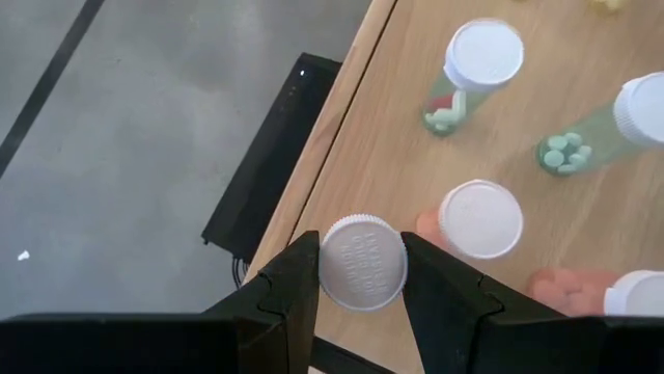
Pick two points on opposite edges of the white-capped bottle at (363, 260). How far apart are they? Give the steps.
Actual size ≈ 2.8 cm
Endpoints: (363, 214), (363, 311)
Size in the image = 311 − 214 = 97 px
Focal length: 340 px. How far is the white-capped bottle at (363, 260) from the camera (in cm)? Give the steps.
Distance from the camera = focal length × actual size ÷ size in the image = 340 × 2.8 ÷ 97 = 9.8 cm
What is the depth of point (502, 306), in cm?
6.2
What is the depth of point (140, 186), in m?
1.164
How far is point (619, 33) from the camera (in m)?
0.172
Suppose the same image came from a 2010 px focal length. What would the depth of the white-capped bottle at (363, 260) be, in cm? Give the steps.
Distance from the camera = focal length × actual size ÷ size in the image = 2010 × 2.8 ÷ 97 = 58.0 cm
